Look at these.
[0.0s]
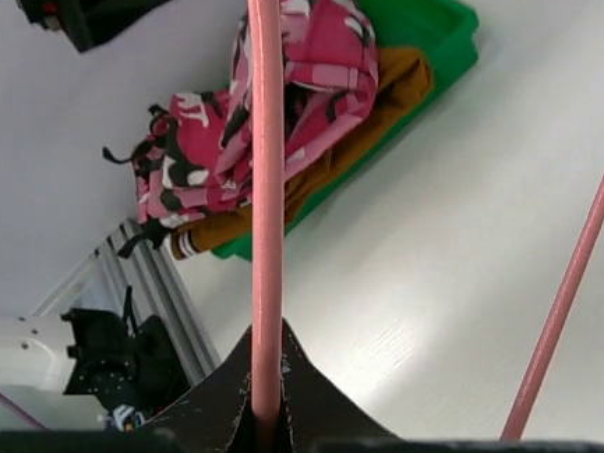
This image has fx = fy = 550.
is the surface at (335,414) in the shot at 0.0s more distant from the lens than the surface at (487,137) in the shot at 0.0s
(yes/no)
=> no
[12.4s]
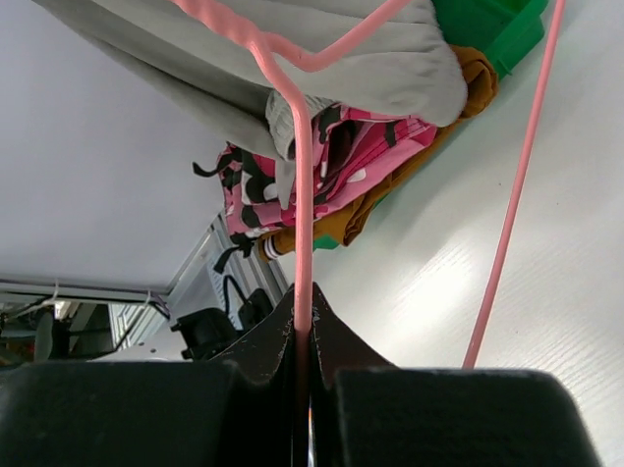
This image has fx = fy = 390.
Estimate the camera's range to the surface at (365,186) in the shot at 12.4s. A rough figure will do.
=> approximately 37cm
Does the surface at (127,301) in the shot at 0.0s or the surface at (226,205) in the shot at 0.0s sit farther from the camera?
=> the surface at (127,301) in the shot at 0.0s
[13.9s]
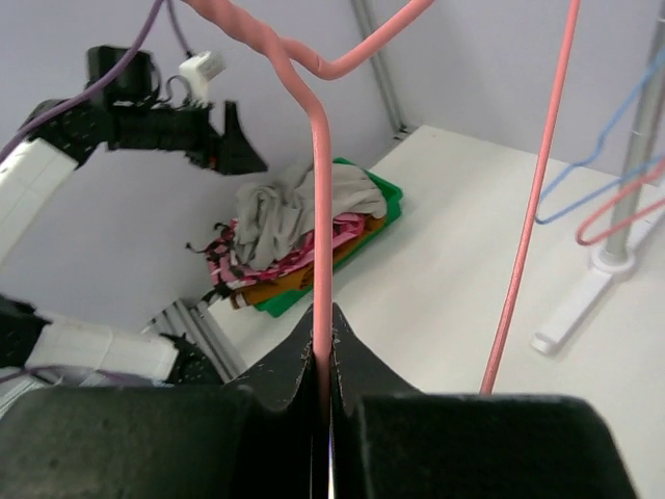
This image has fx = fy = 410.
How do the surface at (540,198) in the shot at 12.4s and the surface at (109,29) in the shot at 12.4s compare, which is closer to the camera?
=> the surface at (109,29) in the shot at 12.4s
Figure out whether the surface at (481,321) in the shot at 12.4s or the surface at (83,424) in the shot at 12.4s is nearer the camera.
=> the surface at (83,424) in the shot at 12.4s
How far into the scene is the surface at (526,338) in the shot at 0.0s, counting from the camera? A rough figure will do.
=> approximately 45cm
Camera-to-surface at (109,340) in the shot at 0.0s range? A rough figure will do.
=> approximately 56cm
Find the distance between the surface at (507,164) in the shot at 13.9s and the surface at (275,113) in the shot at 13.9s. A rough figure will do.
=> approximately 51cm
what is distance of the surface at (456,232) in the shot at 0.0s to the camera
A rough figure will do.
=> approximately 53cm
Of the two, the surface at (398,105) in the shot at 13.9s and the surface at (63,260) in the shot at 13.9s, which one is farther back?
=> the surface at (398,105) in the shot at 13.9s
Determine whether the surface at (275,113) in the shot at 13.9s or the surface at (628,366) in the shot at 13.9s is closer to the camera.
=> the surface at (628,366) in the shot at 13.9s
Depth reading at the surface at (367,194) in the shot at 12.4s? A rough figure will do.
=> approximately 39cm
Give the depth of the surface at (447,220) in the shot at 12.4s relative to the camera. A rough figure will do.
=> approximately 42cm
